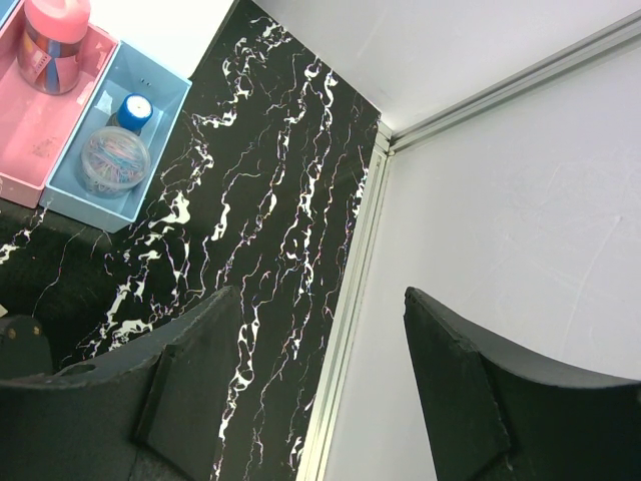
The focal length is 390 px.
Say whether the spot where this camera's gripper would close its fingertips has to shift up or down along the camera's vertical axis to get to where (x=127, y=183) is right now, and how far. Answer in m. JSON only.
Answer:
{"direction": "up", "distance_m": 0.079}

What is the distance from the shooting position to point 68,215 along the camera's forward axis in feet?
1.26

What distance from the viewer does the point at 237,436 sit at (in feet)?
1.50

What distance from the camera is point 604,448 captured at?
0.05 metres

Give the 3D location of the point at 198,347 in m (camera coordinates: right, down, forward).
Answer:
(-0.033, 0.027, 0.102)

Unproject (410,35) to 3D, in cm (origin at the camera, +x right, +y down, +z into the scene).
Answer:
(12.7, -31.1, 57.9)

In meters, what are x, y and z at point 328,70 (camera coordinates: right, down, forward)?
(0.006, -0.295, 0.662)

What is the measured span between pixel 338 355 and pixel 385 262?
0.587ft

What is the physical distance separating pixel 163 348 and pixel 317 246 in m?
0.49

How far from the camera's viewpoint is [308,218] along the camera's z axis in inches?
22.79

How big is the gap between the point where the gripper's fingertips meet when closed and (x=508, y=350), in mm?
76

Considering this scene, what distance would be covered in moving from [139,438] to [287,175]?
517 millimetres

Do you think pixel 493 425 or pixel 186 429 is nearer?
pixel 493 425

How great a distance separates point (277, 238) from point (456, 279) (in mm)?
253

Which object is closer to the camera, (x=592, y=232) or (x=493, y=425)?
(x=493, y=425)

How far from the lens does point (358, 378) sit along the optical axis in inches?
23.46

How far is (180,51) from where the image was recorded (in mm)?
443

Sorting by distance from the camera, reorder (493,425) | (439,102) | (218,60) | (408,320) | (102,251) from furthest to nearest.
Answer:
(439,102), (218,60), (102,251), (408,320), (493,425)

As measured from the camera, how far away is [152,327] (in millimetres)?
420

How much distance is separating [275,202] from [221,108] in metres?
0.14

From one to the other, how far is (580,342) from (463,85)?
432 mm

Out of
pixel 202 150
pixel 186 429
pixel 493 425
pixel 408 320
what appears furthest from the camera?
pixel 202 150

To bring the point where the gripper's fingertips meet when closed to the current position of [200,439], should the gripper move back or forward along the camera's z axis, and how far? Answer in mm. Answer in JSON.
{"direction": "back", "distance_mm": 46}

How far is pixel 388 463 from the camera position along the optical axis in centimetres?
50.1

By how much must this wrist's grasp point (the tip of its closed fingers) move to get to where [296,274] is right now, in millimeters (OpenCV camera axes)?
(-37, 22, 400)

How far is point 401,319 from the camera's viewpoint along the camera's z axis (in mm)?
586

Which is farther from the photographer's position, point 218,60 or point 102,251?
point 218,60
